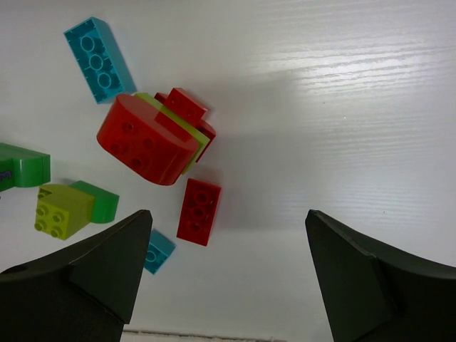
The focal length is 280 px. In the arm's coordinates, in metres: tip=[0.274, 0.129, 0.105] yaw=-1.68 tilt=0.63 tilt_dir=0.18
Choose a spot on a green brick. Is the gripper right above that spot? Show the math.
Green brick: at (7, 172)
Spot straight below the gripper: (254, 165)
Gap right in the image ≈ -0.235 m
Gap up in the image ≈ -0.008 m
Image right, in the arm's axes = (cos(yaw), sin(yaw)) = (cos(-1.68), sin(-1.68)) = (-0.109, -0.994)
Image up, in the arm's axes = (-sin(yaw), cos(yaw)) = (0.994, -0.109)
Move = gap right × image right + gap up × image up = -0.235 × (-0.109, -0.994) + (-0.008) × (0.994, -0.109) = (0.018, 0.234) m
Target = tip + move = (0.274, 0.129) + (0.018, 0.234) = (0.292, 0.363) m
Length of the move = √(0.018² + 0.234²) = 0.235 m
Lined up (within 0.02 m)? 0.235 ≥ 0.02, so no
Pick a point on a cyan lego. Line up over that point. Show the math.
Cyan lego: at (90, 39)
Spot straight below the gripper: (254, 165)
Gap right in the image ≈ -0.137 m
Gap up in the image ≈ 0.109 m
Image right, in the arm's axes = (cos(yaw), sin(yaw)) = (cos(-1.68), sin(-1.68)) = (-0.109, -0.994)
Image up, in the arm's axes = (-sin(yaw), cos(yaw)) = (0.994, -0.109)
Move = gap right × image right + gap up × image up = -0.137 × (-0.109, -0.994) + 0.109 × (0.994, -0.109) = (0.123, 0.124) m
Target = tip + move = (0.274, 0.129) + (0.123, 0.124) = (0.397, 0.253) m
Length of the move = √(0.123² + 0.124²) = 0.175 m
Lined up before moving (within 0.02 m)? 0.175 ≥ 0.02, so no
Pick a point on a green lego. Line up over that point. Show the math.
Green lego: at (30, 164)
Spot straight below the gripper: (254, 165)
Gap right in the image ≈ -0.224 m
Gap up in the image ≈ -0.002 m
Image right, in the arm's axes = (cos(yaw), sin(yaw)) = (cos(-1.68), sin(-1.68)) = (-0.109, -0.994)
Image up, in the arm's axes = (-sin(yaw), cos(yaw)) = (0.994, -0.109)
Move = gap right × image right + gap up × image up = -0.224 × (-0.109, -0.994) + (-0.002) × (0.994, -0.109) = (0.022, 0.223) m
Target = tip + move = (0.274, 0.129) + (0.022, 0.223) = (0.296, 0.352) m
Length of the move = √(0.022² + 0.223²) = 0.224 m
Lined up before moving (within 0.02 m)? 0.224 ≥ 0.02, so no
